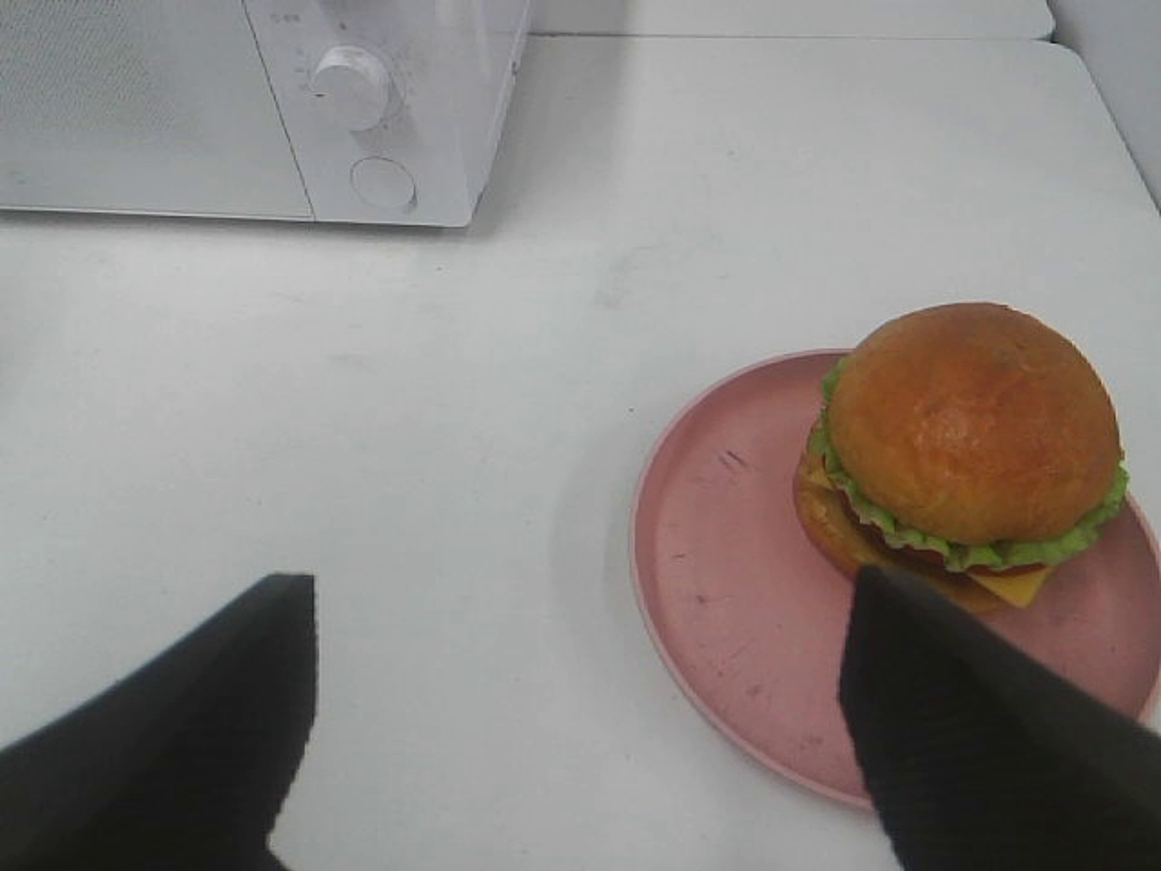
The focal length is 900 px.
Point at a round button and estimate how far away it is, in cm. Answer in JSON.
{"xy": [381, 180], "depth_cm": 49.9}
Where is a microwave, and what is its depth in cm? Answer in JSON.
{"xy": [280, 109], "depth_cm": 47.0}
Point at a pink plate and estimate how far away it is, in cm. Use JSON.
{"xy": [744, 606], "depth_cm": 38.3}
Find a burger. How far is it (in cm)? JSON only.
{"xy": [962, 467], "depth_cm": 31.6}
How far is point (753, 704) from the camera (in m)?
0.356
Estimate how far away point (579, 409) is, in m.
0.457
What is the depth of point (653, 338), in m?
0.486
